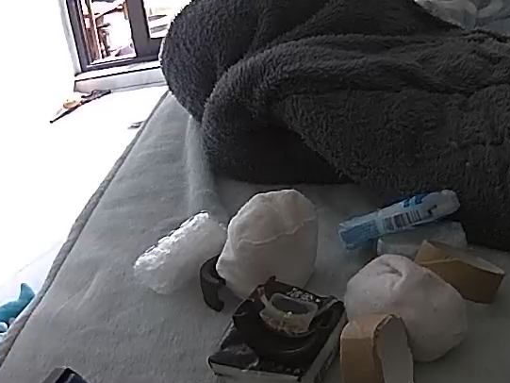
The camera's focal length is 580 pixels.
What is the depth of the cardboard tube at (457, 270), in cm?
35.6
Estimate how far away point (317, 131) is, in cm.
43.7
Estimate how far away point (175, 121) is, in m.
0.671
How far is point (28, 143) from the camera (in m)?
1.934
